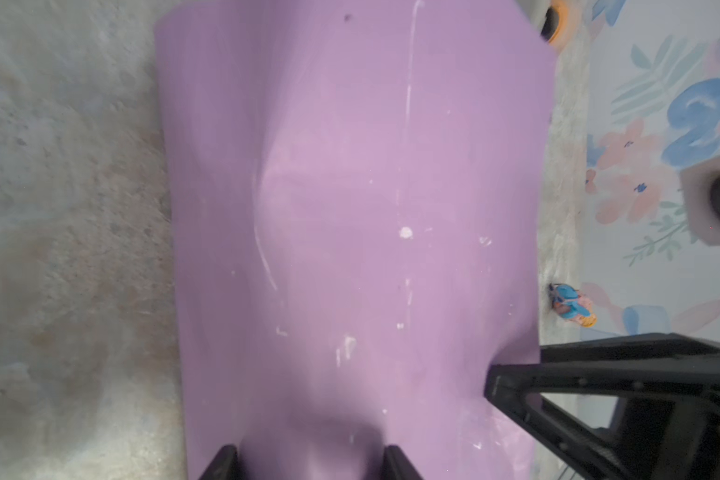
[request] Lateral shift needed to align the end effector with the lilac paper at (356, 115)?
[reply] 0.011 meters right
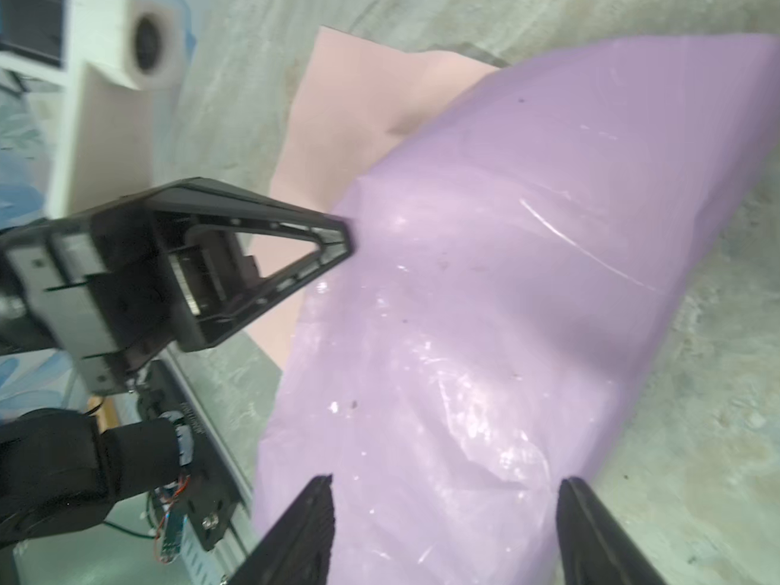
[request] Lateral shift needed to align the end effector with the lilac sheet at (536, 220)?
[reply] 0.034 meters right
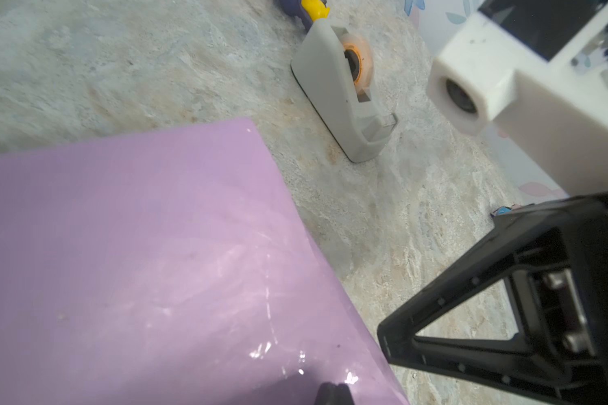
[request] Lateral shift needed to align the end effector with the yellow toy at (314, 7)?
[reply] 0.019 meters left
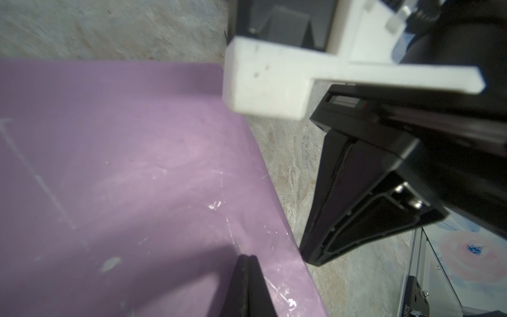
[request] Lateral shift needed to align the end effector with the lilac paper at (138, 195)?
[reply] 0.046 meters left
